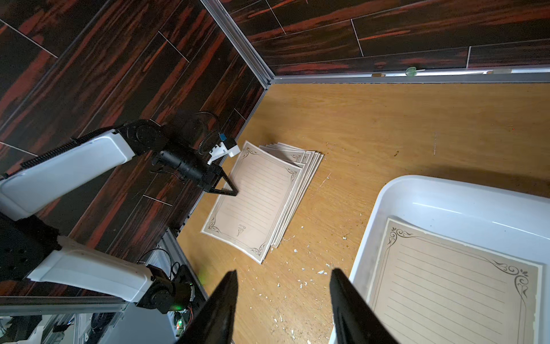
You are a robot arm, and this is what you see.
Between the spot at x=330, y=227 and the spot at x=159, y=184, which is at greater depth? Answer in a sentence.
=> Out of the spot at x=330, y=227 and the spot at x=159, y=184, the one further from the camera is the spot at x=159, y=184.
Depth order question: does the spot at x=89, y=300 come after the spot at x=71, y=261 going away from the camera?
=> yes
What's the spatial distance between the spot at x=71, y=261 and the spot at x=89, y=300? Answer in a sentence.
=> The estimated distance from the spot at x=89, y=300 to the spot at x=71, y=261 is 47.7 cm.
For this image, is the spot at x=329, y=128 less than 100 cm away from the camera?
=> yes
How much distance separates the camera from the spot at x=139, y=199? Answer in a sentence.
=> The camera's distance to the spot at x=139, y=199 comes out to 68.8 cm.
